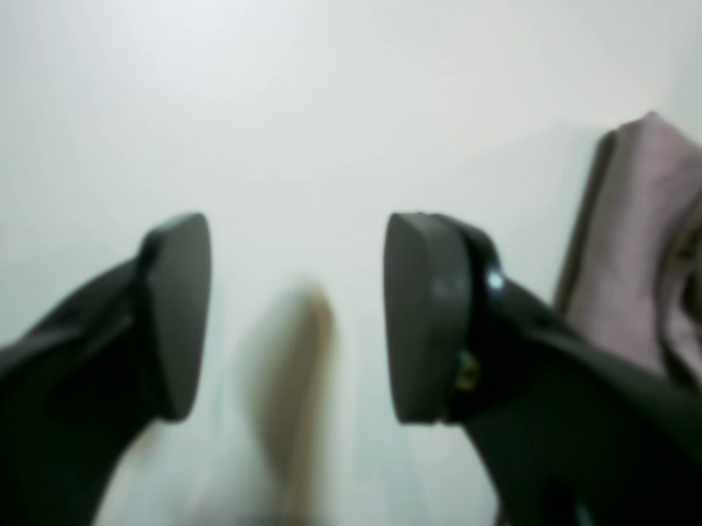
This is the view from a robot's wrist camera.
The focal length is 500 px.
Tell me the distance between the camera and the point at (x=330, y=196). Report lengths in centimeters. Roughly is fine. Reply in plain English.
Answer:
The point at (x=330, y=196) is at a depth of 15 cm.
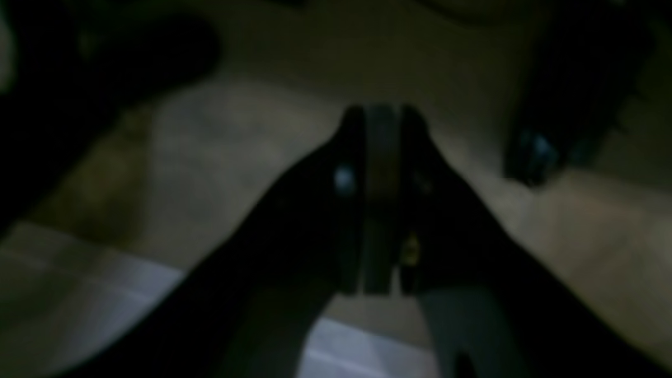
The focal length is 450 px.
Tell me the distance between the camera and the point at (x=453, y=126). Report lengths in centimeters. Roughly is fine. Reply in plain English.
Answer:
The point at (x=453, y=126) is at a depth of 63 cm.
